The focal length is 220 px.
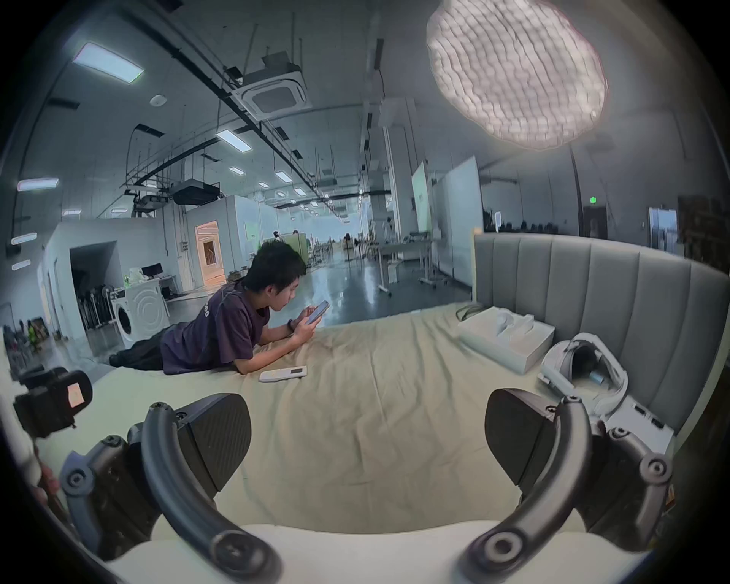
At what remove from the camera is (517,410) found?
6.3cm

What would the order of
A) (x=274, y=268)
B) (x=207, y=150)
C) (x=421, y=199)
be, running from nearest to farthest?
(x=274, y=268)
(x=421, y=199)
(x=207, y=150)

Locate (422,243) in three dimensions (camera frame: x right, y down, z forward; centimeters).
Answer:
(92.1, -77.4, 330.0)

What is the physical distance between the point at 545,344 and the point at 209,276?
8513mm

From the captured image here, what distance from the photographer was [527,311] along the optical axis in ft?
2.185

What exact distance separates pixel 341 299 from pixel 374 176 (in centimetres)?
524.7

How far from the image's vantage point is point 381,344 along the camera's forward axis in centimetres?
78.7

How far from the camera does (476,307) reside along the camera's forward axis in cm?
98.6

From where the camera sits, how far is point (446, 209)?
135.97 inches

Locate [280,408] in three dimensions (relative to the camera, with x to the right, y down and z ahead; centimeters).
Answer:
(-21.9, 30.1, 48.6)

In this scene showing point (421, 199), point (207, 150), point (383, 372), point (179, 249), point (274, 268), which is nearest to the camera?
point (383, 372)

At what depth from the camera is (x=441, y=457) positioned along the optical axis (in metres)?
0.309

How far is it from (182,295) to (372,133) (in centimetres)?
800.8

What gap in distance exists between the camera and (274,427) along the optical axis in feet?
1.363

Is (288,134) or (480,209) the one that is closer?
(480,209)

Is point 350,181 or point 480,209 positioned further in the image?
point 350,181

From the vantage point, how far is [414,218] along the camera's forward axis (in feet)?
18.968

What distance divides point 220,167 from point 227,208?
4.999ft

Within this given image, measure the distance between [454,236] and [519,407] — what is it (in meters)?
3.684

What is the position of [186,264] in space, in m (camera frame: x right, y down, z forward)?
(-6.259, -0.968, 5.894)

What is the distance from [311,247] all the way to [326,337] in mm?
6271

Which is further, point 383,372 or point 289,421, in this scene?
point 383,372

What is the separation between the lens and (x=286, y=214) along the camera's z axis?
269.89 inches
